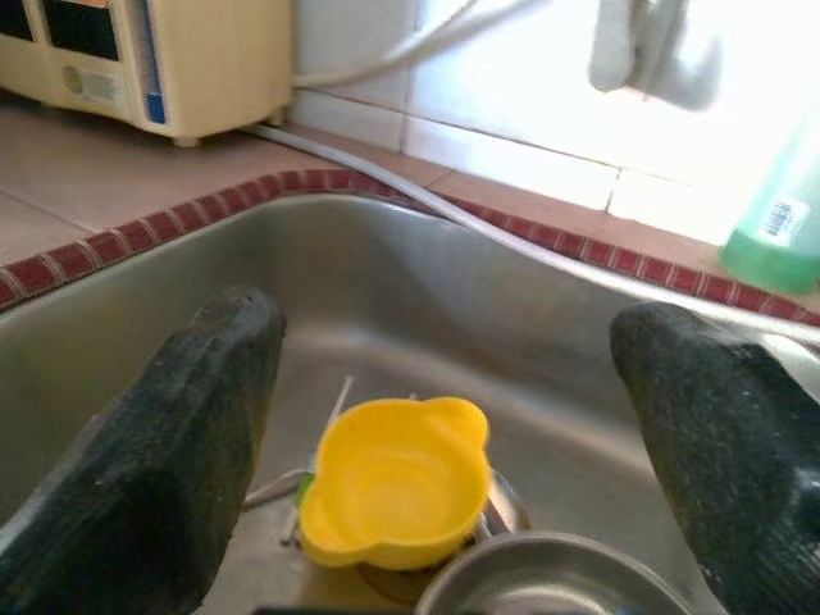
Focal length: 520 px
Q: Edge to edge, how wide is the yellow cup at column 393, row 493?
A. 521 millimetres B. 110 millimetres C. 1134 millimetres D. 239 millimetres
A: B. 110 millimetres
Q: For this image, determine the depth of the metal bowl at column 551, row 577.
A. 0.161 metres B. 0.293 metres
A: B. 0.293 metres
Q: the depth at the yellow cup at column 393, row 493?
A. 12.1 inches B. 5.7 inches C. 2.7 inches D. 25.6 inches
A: A. 12.1 inches
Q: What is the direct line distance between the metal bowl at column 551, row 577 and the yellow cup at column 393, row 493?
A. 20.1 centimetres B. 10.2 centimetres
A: B. 10.2 centimetres
